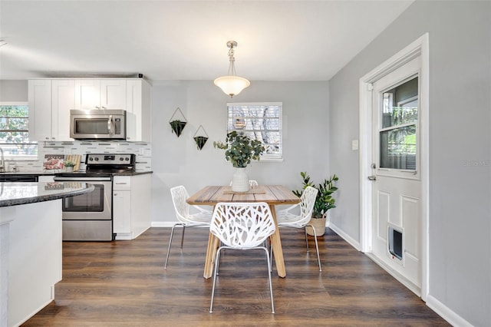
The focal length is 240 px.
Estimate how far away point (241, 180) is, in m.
2.47
